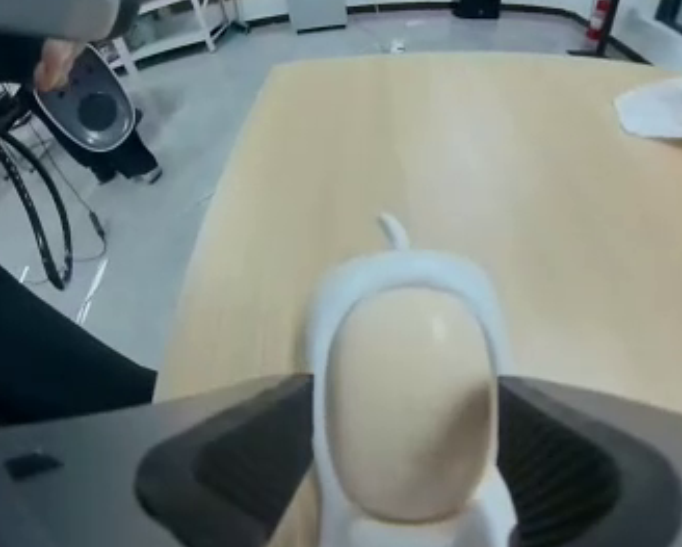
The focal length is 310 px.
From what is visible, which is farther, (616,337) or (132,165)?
(132,165)

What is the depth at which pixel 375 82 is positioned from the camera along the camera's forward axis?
335 mm

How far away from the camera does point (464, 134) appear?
262mm

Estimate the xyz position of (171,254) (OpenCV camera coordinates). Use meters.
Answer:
(-0.757, -0.066, 1.359)

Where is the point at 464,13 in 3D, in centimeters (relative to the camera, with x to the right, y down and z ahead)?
(109.1, -244.6, 217.7)

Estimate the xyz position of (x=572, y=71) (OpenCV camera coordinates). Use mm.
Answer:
(314, -274, 300)

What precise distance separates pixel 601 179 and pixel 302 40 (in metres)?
2.926

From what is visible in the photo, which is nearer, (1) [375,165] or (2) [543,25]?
(1) [375,165]

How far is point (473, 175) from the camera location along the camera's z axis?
235mm

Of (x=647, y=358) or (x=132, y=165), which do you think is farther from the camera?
(x=132, y=165)

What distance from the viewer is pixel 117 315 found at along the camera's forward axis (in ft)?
4.150

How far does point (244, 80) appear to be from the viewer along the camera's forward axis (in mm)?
2057

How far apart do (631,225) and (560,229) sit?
0.067 meters

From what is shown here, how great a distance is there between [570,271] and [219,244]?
26.1 centimetres

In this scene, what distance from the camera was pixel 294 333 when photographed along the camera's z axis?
0.199 metres

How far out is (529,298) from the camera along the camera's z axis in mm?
177

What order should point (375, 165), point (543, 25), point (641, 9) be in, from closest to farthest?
point (375, 165) < point (641, 9) < point (543, 25)

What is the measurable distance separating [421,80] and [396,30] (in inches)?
105.95

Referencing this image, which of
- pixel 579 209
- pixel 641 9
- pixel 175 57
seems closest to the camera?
pixel 579 209

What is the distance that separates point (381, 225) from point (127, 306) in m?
1.425

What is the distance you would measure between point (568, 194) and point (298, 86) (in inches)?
13.20

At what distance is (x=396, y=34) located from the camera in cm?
216.6

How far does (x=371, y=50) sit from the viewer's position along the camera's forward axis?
6.670ft
